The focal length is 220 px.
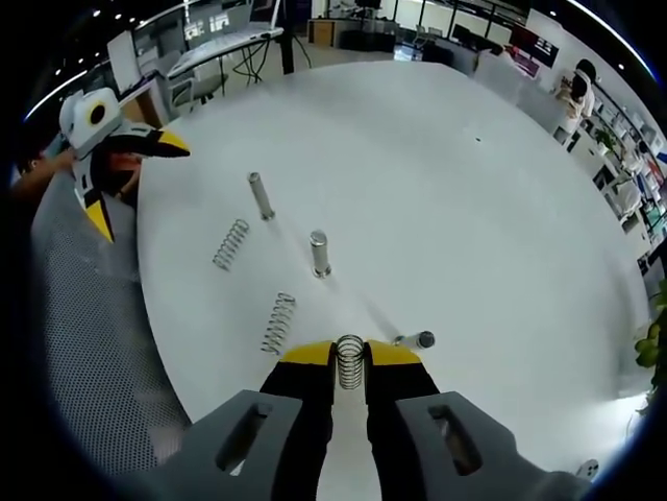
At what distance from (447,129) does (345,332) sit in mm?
397

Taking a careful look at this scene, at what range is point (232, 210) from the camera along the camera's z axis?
0.769 feet

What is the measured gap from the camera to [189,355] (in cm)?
15.4

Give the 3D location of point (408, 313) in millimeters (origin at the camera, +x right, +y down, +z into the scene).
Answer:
(59, 60, 186)

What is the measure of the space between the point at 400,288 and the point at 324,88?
46.7cm

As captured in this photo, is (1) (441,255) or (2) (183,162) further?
(2) (183,162)

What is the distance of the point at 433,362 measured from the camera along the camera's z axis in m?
0.164

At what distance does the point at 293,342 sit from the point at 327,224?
0.397 ft

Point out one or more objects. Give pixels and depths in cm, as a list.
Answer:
- held spring [350,362]: 10.7 cm

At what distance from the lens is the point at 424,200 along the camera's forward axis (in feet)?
0.825

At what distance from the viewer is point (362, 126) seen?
1.070 ft

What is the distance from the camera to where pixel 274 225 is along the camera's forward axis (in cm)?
22.5

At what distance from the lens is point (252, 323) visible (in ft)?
0.578

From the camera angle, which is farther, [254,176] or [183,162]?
[183,162]

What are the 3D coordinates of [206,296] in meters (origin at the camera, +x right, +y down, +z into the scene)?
(-0.133, 0.050, 0.184)

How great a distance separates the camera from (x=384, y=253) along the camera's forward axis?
215mm

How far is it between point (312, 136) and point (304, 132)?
0.019 meters
